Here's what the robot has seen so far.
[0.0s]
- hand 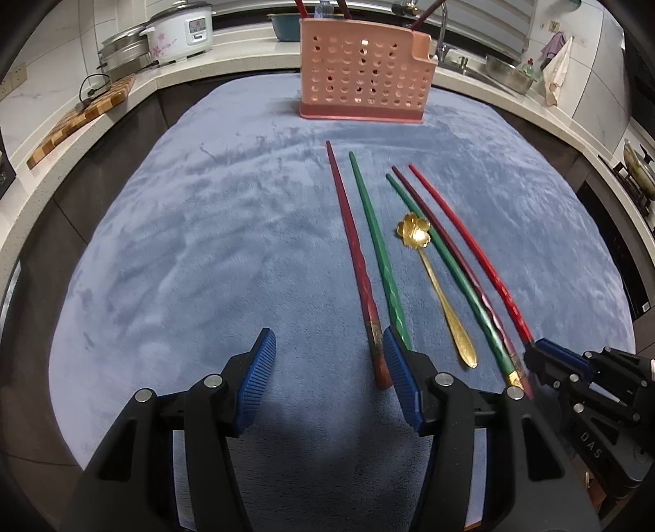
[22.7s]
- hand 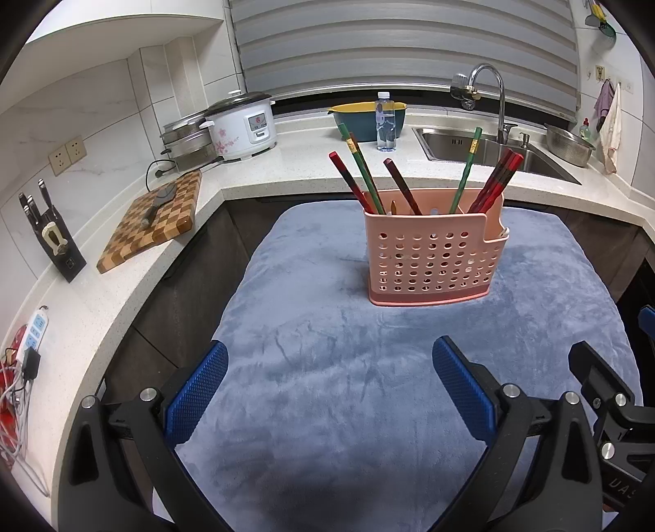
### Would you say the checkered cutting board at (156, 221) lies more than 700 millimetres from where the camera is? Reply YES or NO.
NO

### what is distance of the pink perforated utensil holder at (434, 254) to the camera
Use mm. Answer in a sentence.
I'd say 273 millimetres.

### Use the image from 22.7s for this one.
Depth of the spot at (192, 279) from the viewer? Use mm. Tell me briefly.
556 millimetres, roughly.

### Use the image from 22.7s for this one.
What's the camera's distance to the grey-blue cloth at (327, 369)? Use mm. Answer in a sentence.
I'd estimate 279 millimetres.

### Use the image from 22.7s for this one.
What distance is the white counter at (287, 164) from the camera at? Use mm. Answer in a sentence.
I'd say 688 millimetres.

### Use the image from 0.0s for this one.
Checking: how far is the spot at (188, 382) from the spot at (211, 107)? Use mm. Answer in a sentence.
My estimate is 415 millimetres.

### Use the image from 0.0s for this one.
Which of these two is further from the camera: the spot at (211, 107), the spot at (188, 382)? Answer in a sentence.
It's the spot at (211, 107).

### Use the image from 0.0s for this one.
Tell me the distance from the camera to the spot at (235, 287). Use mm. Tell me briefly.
153 millimetres or so.

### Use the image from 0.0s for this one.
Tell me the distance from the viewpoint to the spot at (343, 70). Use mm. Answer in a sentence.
I'd say 244 millimetres.

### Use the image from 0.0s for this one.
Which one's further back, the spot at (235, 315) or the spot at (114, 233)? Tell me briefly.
Probably the spot at (114, 233).

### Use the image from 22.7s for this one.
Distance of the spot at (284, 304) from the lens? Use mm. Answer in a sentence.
I'd estimate 367 millimetres.

